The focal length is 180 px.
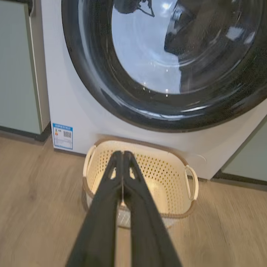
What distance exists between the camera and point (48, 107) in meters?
0.582

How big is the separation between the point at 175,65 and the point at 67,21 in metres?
0.257

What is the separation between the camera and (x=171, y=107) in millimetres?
471

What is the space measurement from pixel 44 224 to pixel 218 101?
0.557m

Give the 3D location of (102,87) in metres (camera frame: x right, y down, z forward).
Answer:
(-0.077, -0.113, 0.444)

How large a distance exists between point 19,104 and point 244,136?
2.252ft

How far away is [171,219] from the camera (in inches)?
18.10

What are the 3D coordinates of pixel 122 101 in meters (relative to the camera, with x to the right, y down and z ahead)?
(-0.030, -0.082, 0.467)

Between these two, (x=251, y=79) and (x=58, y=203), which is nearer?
(x=251, y=79)

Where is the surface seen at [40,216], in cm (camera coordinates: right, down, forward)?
(-26.6, 23.7, 50.5)

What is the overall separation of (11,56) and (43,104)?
15.8 centimetres

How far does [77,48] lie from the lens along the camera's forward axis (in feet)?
1.254

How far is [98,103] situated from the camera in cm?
50.6

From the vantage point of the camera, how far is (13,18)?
1.242 ft

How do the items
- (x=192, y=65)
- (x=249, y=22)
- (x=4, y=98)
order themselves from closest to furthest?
(x=249, y=22) < (x=192, y=65) < (x=4, y=98)

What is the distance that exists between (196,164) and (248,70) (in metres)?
0.353

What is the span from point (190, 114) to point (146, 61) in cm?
17.3

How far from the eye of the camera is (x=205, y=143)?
1.890ft

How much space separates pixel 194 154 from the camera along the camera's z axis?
615mm

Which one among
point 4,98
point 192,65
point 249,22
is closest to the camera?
point 249,22

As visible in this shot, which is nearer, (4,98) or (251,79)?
(251,79)

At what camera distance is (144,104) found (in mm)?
473
